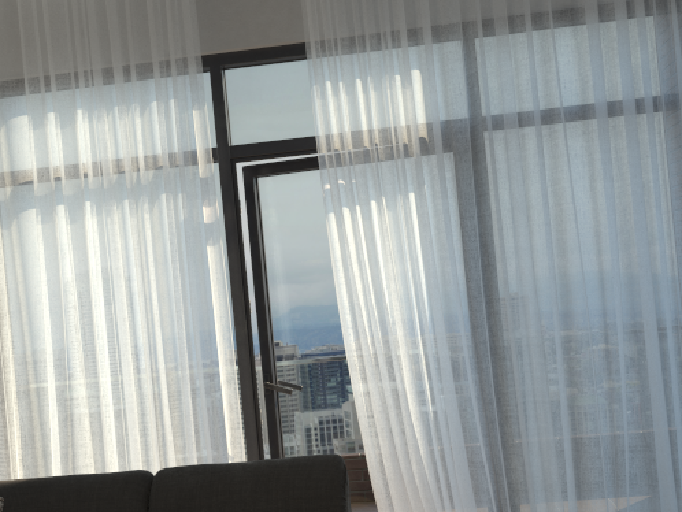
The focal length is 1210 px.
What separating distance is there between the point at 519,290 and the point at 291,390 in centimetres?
120

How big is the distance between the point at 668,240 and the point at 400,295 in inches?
47.8

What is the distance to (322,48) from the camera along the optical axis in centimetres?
565

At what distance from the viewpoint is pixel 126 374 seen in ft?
18.2

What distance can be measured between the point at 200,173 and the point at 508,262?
1449mm

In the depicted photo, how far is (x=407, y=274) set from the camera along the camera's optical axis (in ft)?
18.1

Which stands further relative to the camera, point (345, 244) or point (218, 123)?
point (218, 123)

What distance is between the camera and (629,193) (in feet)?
17.7

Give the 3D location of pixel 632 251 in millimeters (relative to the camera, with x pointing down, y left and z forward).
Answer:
(-17, -1264, 5429)

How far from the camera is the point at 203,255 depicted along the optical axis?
564 centimetres

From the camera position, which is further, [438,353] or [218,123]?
[218,123]

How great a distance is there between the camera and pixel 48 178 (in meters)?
5.60

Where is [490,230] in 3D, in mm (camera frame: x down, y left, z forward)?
(-110, -663, 5494)

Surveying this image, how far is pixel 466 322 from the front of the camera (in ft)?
18.2

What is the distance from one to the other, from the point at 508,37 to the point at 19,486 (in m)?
2.89

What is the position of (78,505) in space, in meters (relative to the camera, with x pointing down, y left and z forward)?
(0.82, 0.86, 3.92)

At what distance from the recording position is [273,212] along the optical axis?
599 cm

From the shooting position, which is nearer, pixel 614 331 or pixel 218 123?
pixel 614 331

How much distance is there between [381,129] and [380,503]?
164 cm

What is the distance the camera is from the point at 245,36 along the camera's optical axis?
5.72 metres

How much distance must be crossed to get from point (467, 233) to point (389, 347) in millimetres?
614
